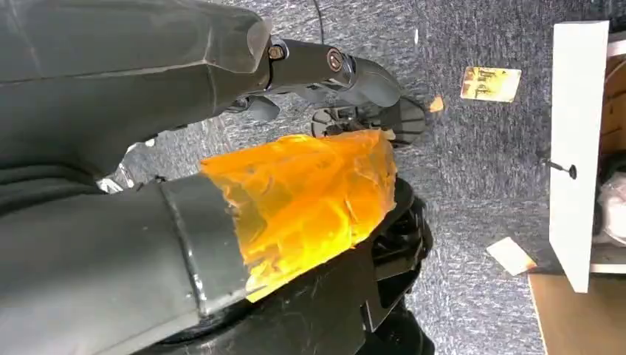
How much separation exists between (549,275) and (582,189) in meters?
0.320

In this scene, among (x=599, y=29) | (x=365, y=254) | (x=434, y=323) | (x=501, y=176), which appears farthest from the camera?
(x=434, y=323)

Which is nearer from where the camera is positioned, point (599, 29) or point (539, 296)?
point (599, 29)

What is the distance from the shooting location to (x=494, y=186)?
65.9cm

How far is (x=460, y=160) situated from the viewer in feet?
2.168

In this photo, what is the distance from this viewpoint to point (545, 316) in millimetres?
611

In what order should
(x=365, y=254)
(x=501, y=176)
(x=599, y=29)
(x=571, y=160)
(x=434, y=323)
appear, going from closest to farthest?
(x=365, y=254) < (x=599, y=29) < (x=571, y=160) < (x=501, y=176) < (x=434, y=323)

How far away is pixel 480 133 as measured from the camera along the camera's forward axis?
2.045 feet

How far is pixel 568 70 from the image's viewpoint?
1.575 ft

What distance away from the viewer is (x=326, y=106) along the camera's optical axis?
72.1cm

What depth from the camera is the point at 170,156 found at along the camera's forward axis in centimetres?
97.9

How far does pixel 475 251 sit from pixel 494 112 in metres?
0.333

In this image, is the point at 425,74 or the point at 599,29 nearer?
the point at 599,29

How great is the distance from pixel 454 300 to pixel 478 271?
12.1 centimetres

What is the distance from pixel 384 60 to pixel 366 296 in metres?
0.518

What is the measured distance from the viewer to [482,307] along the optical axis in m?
0.814

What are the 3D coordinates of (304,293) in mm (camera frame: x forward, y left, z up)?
(198, 5, -71)

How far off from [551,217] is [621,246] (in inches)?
4.52

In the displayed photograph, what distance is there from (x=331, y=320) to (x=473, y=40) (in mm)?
556

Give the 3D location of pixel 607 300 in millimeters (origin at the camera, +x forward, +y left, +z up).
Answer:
(608, -566, -232)

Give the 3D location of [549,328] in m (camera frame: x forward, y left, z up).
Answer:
(0.587, -0.440, -0.275)

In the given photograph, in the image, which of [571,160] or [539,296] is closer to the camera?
[571,160]

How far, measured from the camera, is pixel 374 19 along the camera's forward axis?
61.5 cm
